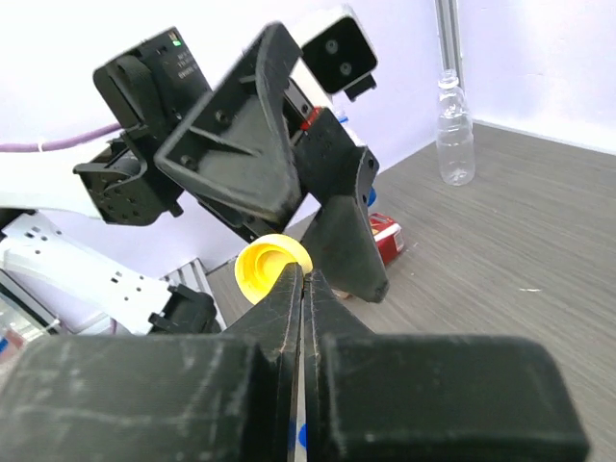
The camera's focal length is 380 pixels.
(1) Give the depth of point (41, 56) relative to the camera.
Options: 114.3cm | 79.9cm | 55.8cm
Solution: 55.8cm
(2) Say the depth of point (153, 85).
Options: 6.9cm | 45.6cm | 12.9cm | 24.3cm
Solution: 24.3cm
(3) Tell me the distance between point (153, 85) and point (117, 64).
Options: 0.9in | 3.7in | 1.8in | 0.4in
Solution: 0.9in
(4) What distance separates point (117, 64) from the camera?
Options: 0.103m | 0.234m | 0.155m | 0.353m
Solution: 0.234m
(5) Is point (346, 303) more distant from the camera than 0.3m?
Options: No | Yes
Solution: Yes
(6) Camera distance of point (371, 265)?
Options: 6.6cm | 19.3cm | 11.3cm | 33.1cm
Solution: 19.3cm
